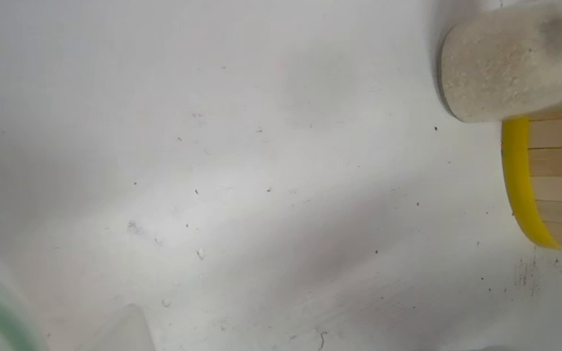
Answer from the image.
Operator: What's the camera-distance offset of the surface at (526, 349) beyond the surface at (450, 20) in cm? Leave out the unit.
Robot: 6.4
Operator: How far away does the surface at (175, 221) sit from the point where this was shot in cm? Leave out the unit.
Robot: 15.1
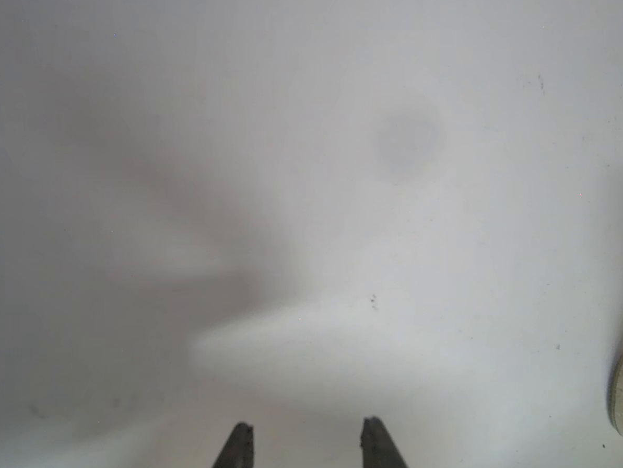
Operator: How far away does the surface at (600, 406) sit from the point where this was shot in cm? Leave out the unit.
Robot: 24.8
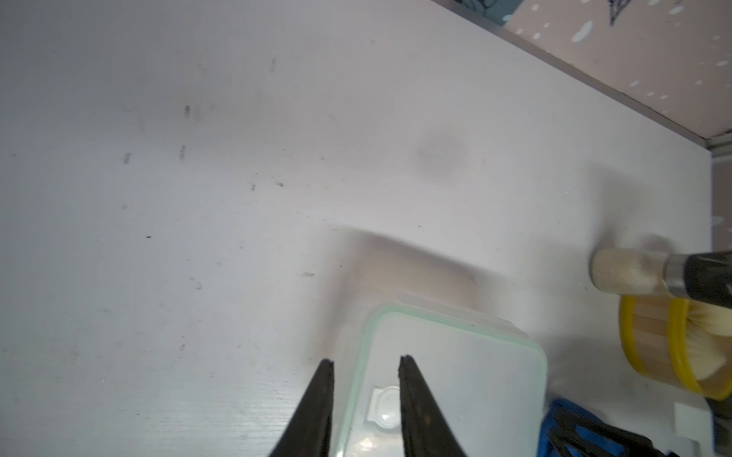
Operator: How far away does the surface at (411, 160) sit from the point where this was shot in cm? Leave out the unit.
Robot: 30.0
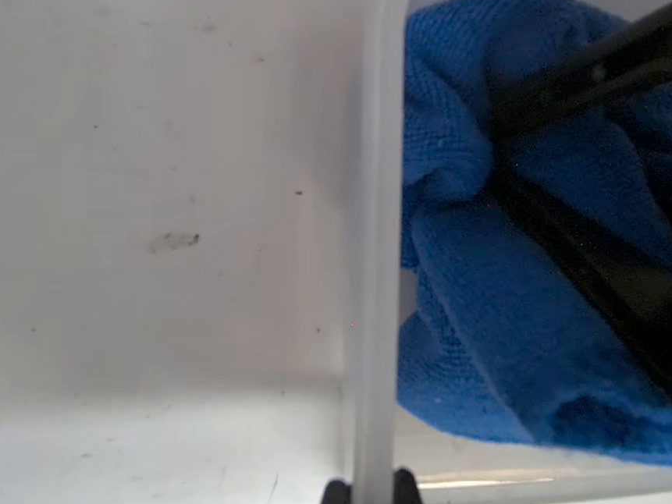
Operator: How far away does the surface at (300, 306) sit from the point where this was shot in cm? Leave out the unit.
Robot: 14.5
